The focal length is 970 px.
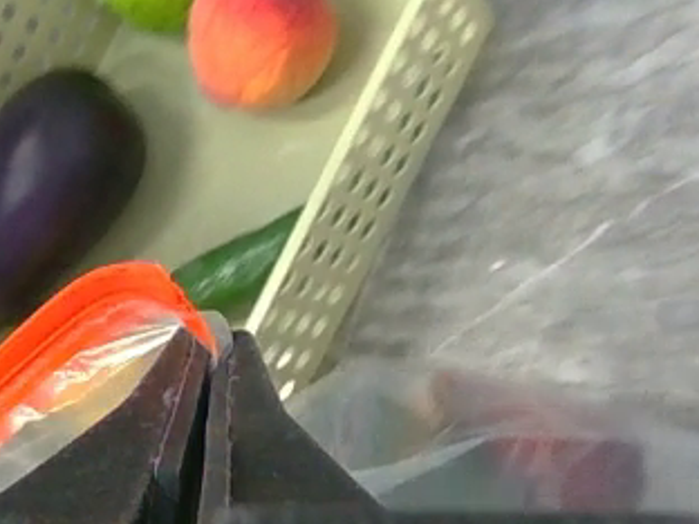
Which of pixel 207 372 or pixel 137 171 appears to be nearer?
pixel 207 372

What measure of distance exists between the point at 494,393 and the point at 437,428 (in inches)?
1.05

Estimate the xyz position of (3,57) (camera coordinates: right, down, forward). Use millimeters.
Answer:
(-164, -97, 440)

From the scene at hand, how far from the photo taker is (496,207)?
40.3 centimetres

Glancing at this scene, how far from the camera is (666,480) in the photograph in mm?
360

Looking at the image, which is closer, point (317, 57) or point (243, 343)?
point (243, 343)

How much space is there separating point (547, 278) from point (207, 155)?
171mm

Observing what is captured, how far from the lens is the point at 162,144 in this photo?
472 millimetres

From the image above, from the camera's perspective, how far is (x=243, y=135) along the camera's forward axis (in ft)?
1.490

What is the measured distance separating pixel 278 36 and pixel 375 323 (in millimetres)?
127

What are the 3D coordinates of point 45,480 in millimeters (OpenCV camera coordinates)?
(-27, 19, 85)

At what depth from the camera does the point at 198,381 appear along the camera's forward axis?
0.381ft

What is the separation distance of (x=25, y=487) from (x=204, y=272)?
33.8cm

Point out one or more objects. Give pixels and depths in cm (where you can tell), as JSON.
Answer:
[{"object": "strip", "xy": [23, 386]}, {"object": "eggplant", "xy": [41, 189], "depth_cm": 41.9}]

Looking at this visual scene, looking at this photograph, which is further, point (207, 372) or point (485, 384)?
point (485, 384)

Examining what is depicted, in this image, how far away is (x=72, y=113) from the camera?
42.2 cm

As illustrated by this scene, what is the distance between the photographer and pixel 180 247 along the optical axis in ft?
1.506

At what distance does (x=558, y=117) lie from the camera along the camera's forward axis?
1.307ft
